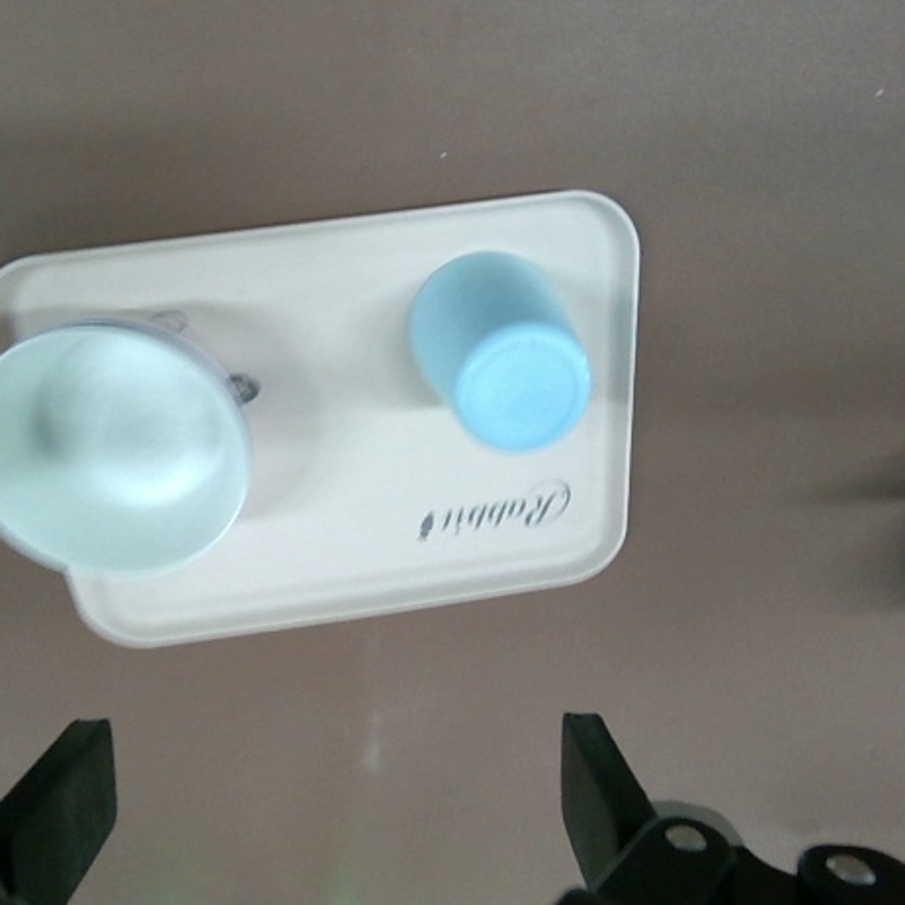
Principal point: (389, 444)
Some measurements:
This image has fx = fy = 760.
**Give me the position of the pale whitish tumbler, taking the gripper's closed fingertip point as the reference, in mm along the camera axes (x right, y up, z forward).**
[-127, 62, 201]

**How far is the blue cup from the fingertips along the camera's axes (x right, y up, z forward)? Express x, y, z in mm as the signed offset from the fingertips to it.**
[54, 98, 127]

